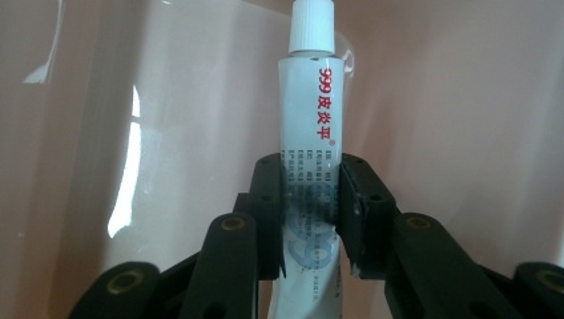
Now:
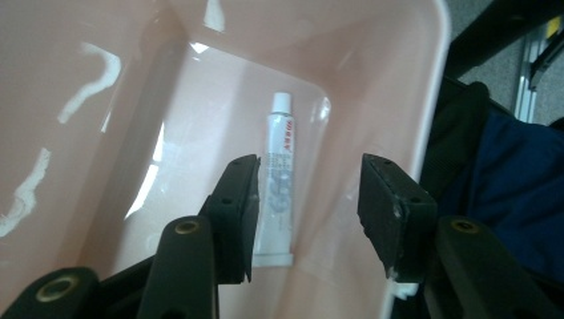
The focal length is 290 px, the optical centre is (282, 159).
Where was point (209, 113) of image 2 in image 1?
[195, 83]
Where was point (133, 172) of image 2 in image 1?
[104, 171]
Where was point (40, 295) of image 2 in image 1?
on the gripper
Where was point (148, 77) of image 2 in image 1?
[101, 36]
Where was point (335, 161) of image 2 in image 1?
[365, 137]
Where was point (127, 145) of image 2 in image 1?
[88, 137]
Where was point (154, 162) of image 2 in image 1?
[130, 156]
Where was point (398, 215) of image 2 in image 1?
on the gripper
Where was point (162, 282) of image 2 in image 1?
on the gripper
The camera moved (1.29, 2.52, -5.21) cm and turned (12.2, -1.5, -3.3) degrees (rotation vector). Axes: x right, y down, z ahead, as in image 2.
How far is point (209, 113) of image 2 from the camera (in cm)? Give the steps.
Match in image 1: (195, 83)
Lens distortion: small
Corrected for the turn = (195, 83) rotated by (-12.2, 1.5, 3.3) degrees = (209, 142)
Shift in y = 142 - 113 = 29 px
Pixels from centre = 142 - 159 = -17 px
Depth = (focal length * move down - pixels from centre * move ahead) / shift = (290 * 2.52 - (-17) * (-5.21)) / 29 = (730.8 - 88.57) / 29 = 642.23 / 29 = 22.1 cm
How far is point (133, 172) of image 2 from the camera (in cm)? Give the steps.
Match in image 1: (104, 171)
Lens distortion: small
Corrected for the turn = (104, 171) rotated by (-12.2, 1.5, 3.3) degrees = (107, 223)
Shift in y = 223 - 172 = 51 px
Pixels from centre = 223 - 159 = 64 px
Depth = (focal length * move down - pixels from centre * move ahead) / shift = (290 * 2.52 - 64 * (-5.21)) / 51 = (730.8 - (-333.44)) / 51 = 1064.24 / 51 = 20.9 cm
